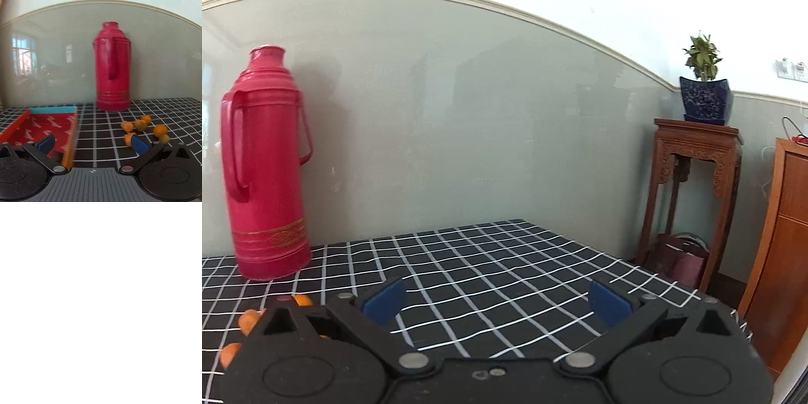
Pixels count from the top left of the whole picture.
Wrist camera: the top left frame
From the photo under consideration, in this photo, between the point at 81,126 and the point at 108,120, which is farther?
the point at 108,120

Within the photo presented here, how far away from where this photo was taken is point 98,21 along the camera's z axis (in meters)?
0.477

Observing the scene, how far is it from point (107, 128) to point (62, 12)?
0.594 meters

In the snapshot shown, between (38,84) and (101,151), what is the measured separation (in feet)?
1.604

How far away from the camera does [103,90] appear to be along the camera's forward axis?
0.444 metres

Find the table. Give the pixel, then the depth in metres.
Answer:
(101,124), 0.358 metres

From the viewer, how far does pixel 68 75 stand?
1.778ft

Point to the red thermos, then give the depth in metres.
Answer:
(113, 67), 0.384 metres

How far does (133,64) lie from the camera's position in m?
0.547

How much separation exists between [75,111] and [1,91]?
59.3 cm

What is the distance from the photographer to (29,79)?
1.733 ft

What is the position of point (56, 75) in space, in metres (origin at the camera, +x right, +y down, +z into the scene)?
(-0.220, -0.129, 0.537)

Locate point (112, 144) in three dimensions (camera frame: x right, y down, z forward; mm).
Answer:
(28, 103, 260)

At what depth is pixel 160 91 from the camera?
0.594 metres

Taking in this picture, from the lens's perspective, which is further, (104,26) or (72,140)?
(104,26)

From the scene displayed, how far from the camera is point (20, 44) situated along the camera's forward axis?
0.469m

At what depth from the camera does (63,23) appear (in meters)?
0.468

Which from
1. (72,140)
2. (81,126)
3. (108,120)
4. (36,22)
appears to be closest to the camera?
(72,140)

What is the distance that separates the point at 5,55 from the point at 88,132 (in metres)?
0.653
